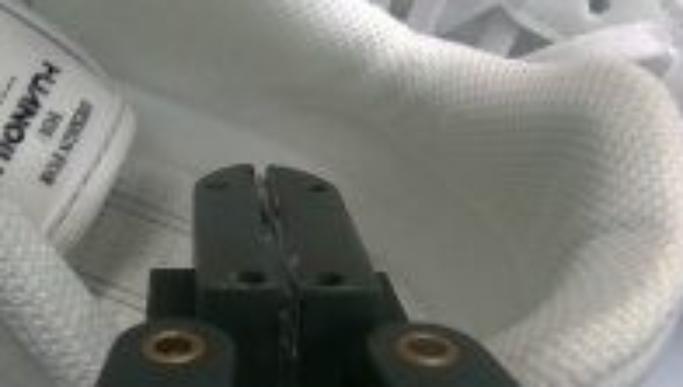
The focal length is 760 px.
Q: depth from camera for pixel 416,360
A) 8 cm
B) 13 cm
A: A
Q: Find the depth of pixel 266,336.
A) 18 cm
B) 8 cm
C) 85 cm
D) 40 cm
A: B
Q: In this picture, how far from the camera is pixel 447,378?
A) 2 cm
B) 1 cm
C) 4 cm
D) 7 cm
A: D
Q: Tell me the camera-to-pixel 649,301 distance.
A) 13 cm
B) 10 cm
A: B
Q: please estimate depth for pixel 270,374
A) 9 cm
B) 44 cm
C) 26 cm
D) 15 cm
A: A
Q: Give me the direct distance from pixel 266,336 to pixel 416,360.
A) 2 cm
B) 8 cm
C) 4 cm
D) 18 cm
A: A
